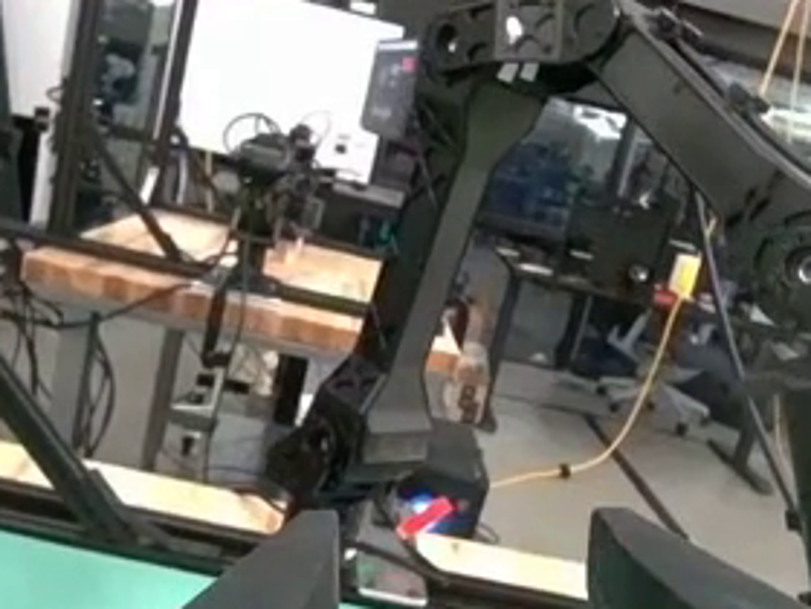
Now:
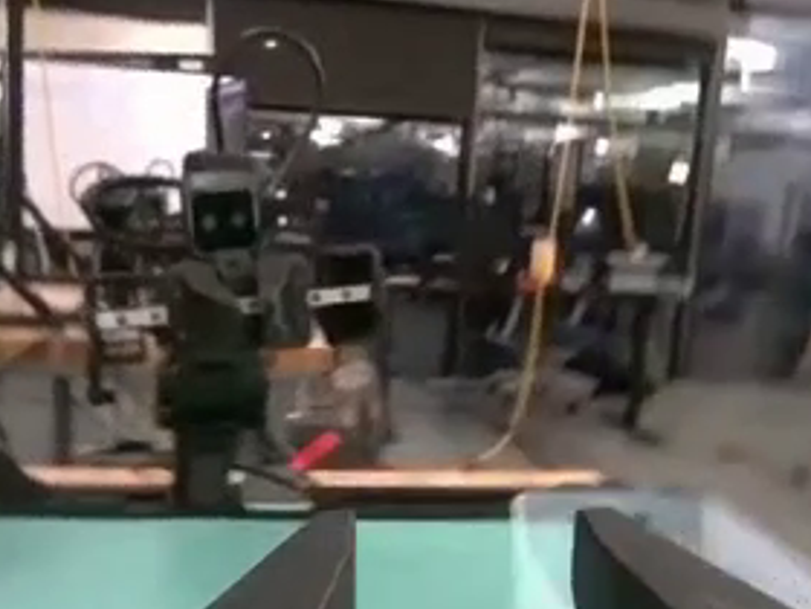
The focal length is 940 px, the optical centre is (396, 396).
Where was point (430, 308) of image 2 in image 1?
[555, 299]
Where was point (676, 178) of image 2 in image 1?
out of view
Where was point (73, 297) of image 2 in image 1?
[205, 241]
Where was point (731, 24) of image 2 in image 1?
out of view
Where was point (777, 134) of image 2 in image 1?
out of view
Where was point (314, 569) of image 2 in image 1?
on the gripper
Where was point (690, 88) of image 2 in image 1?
out of view
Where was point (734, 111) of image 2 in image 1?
out of view
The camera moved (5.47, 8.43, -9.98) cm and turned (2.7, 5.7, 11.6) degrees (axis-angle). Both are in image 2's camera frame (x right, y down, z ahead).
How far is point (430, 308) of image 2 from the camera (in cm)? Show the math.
Same point in image 1: (555, 299)
Lens distortion: small
With the camera's turn undone = (555, 299) rotated by (-2.7, -5.7, -11.6) degrees = (442, 324)
Shift in y = 324 - 308 = 16 px
Pixels from centre = 324 - 396 = -72 px
Depth = (focal length * move down - pixels from centre * move ahead) / shift = (940 * 8.43 - (-72) * (-9.98)) / 16 = (7924.2 - 718.56) / 16 = 7205.64 / 16 = 450.4 cm
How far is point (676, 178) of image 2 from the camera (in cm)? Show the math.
Same point in image 1: out of view, so can't triangulate
Estimated depth: about 470.1 cm
